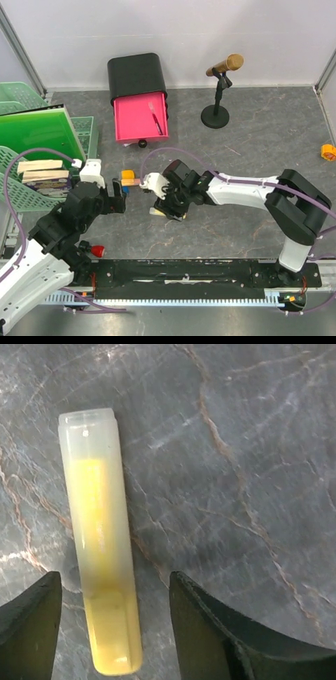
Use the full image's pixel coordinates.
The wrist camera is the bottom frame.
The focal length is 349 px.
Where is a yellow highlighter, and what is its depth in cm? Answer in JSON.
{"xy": [101, 546], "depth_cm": 14.3}
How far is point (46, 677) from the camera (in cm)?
11.2
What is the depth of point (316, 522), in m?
0.150
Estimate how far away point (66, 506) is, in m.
0.154
